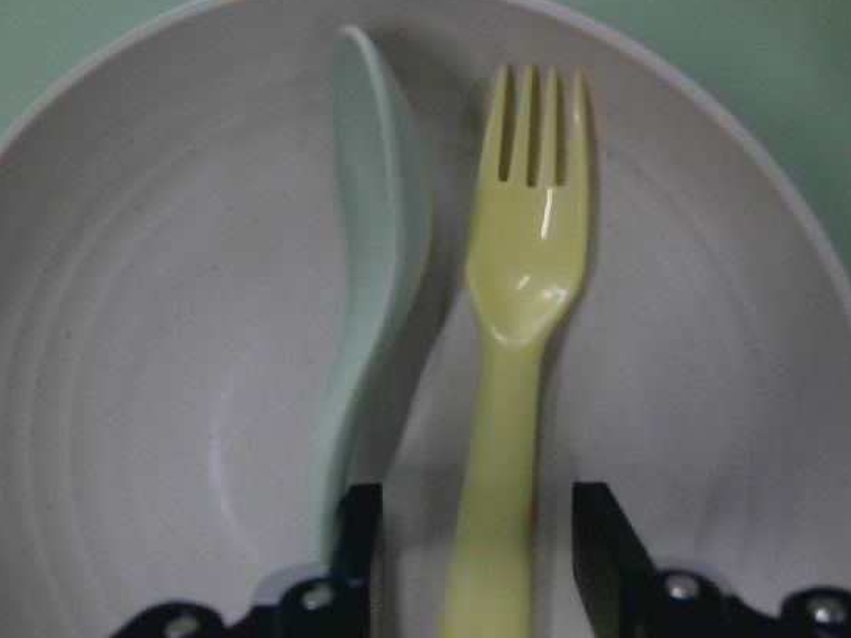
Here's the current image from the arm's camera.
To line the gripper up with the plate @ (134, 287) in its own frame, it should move 3.1 in left and 2.1 in up.
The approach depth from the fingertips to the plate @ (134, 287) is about 0.4 in.
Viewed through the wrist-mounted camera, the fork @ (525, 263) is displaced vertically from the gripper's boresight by 2.3 in up.
